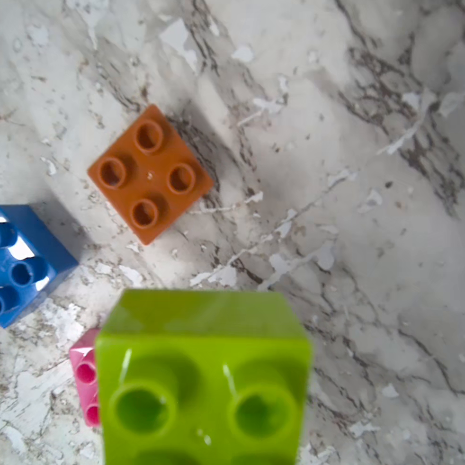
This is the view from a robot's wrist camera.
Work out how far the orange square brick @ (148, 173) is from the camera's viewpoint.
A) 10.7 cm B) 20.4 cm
A

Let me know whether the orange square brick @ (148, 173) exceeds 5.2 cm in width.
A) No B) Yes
A

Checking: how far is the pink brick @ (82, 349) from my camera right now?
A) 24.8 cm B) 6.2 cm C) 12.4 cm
C

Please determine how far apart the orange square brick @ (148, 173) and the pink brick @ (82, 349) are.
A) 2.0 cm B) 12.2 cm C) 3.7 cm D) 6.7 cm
D

